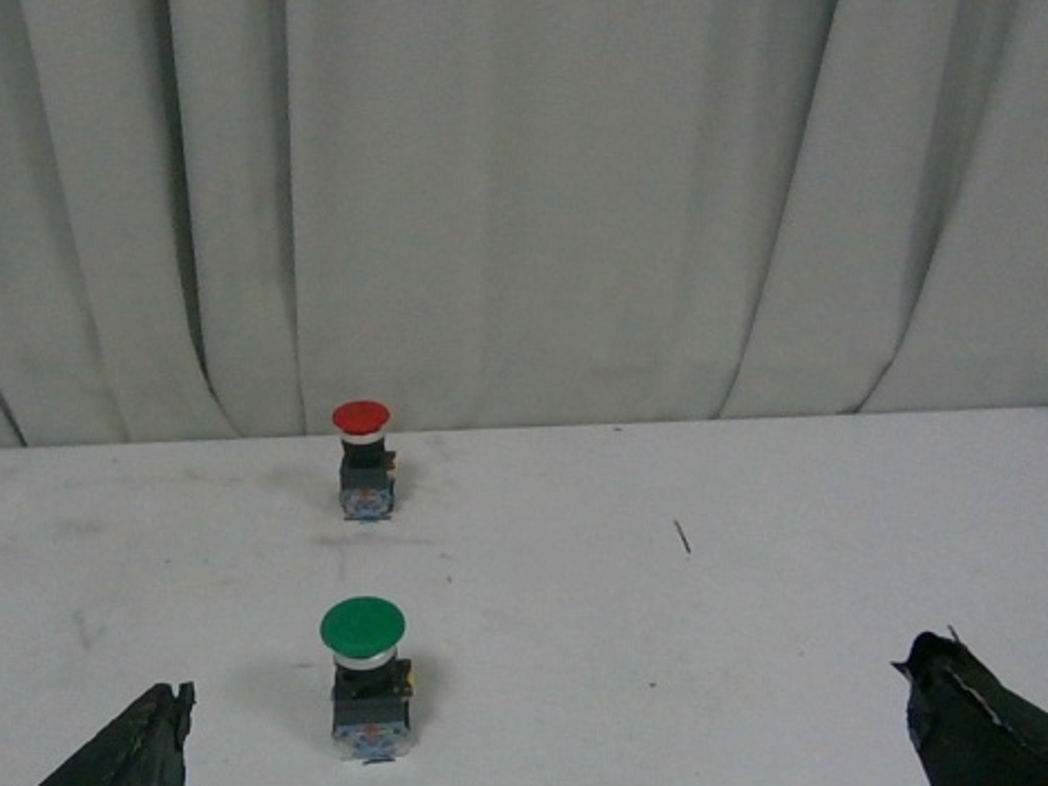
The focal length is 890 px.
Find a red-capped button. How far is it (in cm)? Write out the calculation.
Pixel: (363, 416)
Endpoints: (334, 417), (389, 417)
Apparent size = 389 − 334 = 55 px
Physical size ≈ 3.7 cm
Distance = focal length × physical size ÷ apparent size = 890 × 3.7 ÷ 55 = 59.9 cm
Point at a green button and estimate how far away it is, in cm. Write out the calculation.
Pixel: (363, 628)
Endpoints: (322, 627), (403, 627)
Apparent size = 403 − 322 = 81 px
Physical size ≈ 3.6 cm
Distance = focal length × physical size ÷ apparent size = 890 × 3.6 ÷ 81 = 39.6 cm
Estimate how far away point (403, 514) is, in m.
0.616
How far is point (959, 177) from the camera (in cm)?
59.6
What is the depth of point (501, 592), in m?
0.541
